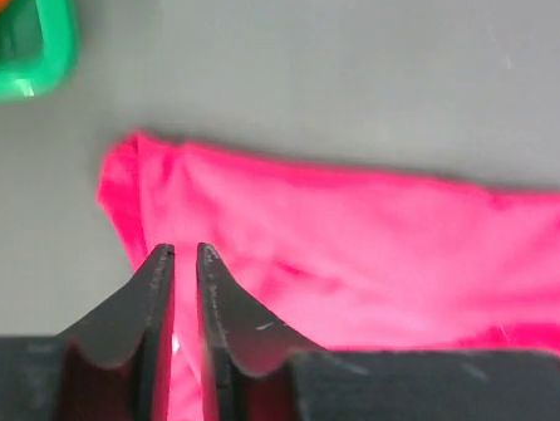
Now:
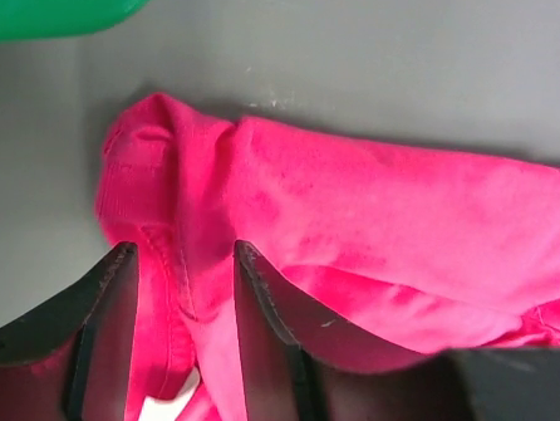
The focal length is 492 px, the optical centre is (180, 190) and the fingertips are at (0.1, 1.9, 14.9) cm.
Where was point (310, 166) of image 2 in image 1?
[240, 181]
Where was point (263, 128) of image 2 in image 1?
[198, 152]
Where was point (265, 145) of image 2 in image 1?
[201, 165]
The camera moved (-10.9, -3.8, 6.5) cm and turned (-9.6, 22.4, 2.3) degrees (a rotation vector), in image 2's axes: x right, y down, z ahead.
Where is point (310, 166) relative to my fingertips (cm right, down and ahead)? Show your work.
Same point in image 1: (240, 181)
Lens distortion: small
Without the rotation = (240, 181) rotated by (9.6, -22.4, -2.3) degrees = (41, 96)
Disparity in x = 41 - 310 = -269 px
Pixels from centre = 41 - 180 = -139 px
Depth = (focal length × move right - pixels from centre × move ahead) / disparity = (492 × (-10.9) - (-139) × 6.5) / (-269) = (-5362.8 - (-903.5)) / (-269) = -4459.3 / (-269) = 16.6 cm
Right of the camera = (x - centre x) × depth / focal length = (310 - 180) × 16.6 / 492 = 4.4 cm
Down from the camera = (y - centre y) × depth / focal length = (166 - 190) × 16.6 / 492 = -0.8 cm
Offset = (right, down, depth) - fingertips = (4.4, -0.8, 16.6) - (0.1, 1.9, 14.9) = (4.3, -2.7, 1.7) cm
Between the fingers? no
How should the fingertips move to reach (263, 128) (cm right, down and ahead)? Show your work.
Same point in image 1: (198, 152)
Lens distortion: small
Without the rotation = (198, 152) rotated by (9.6, -22.4, -2.3) degrees = (-8, 64)
Disparity in x = -8 - 263 = -271 px
Pixels from centre = -8 - 180 = -188 px
Depth = (focal length × move right - pixels from centre × move ahead) / disparity = (492 × (-10.9) - (-188) × 6.5) / (-271) = (-5362.8 - (-1222)) / (-271) = -4140.8 / (-271) = 15.3 cm
Right of the camera = (x - centre x) × depth / focal length = (263 - 180) × 15.3 / 492 = 2.6 cm
Down from the camera = (y - centre y) × depth / focal length = (128 - 190) × 15.3 / 492 = -1.9 cm
Offset = (right, down, depth) - fingertips = (2.6, -1.9, 15.3) - (0.1, 1.9, 14.9) = (2.5, -3.8, 0.4) cm
Between the fingers? no
